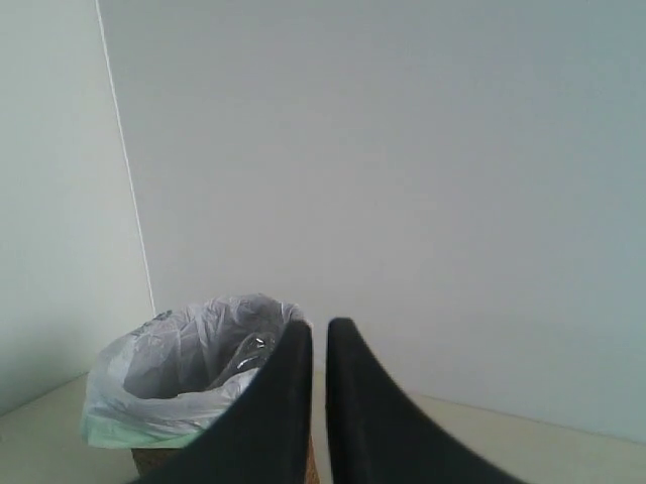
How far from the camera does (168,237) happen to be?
3.794 feet

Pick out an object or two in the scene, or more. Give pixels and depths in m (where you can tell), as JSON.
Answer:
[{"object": "bottle", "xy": [247, 356]}, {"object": "wastebasket", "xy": [152, 403], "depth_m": 0.487}]

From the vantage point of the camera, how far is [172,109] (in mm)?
1034

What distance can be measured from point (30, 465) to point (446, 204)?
778 millimetres

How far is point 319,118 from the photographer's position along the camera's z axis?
0.843 m

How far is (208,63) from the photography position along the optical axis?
948 mm

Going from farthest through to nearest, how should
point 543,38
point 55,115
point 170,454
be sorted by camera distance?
point 55,115 > point 543,38 > point 170,454

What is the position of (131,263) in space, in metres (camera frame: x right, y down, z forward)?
(-0.456, 0.102, 1.200)

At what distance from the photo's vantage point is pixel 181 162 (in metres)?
1.063

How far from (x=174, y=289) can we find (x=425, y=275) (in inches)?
25.77

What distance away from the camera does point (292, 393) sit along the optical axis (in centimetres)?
8.3

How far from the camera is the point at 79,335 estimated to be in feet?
3.659

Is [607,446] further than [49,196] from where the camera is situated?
No

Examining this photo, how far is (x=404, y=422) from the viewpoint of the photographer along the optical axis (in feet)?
0.243

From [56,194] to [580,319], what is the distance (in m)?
0.977

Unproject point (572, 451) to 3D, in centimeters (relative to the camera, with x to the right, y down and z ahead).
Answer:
(34.8, 31.9, 69.6)

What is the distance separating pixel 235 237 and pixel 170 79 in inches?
13.69

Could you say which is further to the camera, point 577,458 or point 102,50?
point 102,50
